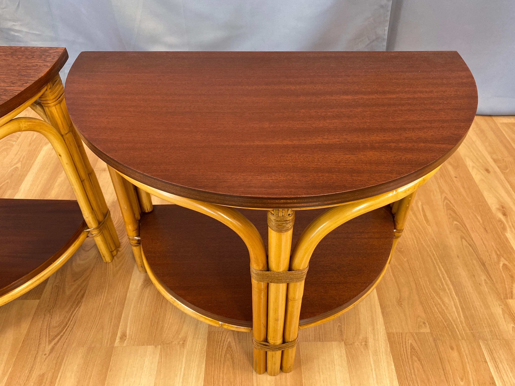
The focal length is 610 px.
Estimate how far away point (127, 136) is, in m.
1.027
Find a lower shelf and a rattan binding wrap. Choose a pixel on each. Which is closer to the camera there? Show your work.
Lower shelf: pixel (226, 270), depth ≈ 131.7 cm
Rattan binding wrap: pixel (278, 276), depth ≈ 104.2 cm
Comparison: 104.2 < 131.7
Answer: rattan binding wrap
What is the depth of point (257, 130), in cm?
104.2
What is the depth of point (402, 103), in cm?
110.5
